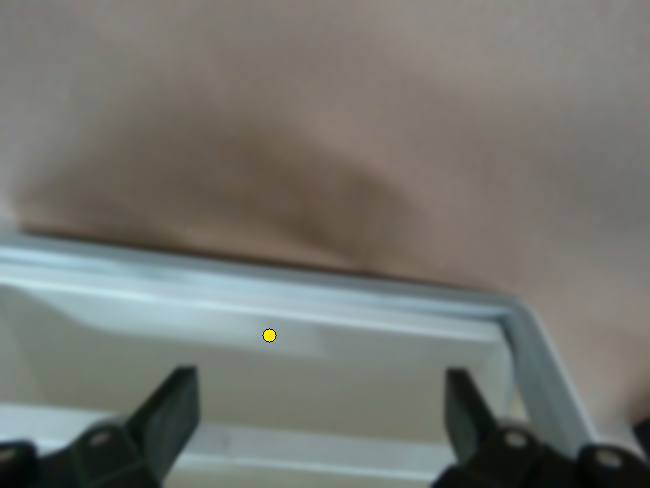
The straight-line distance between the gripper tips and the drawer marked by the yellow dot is 0.051 m.
